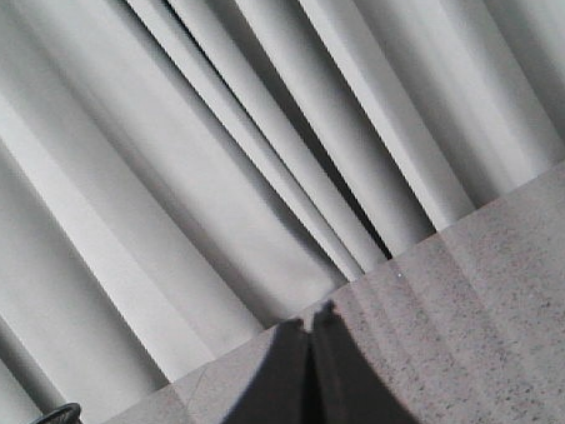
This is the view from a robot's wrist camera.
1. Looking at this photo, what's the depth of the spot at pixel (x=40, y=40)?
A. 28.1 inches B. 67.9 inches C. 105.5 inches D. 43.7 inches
A
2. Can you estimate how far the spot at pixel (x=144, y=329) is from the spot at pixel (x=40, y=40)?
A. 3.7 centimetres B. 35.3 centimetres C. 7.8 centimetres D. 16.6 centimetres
B
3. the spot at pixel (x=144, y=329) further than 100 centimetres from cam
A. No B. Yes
A
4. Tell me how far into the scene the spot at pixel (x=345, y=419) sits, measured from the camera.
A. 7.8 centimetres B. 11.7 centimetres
A
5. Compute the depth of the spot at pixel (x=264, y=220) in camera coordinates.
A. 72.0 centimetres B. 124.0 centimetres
A
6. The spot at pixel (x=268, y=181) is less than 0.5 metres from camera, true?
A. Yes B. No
B
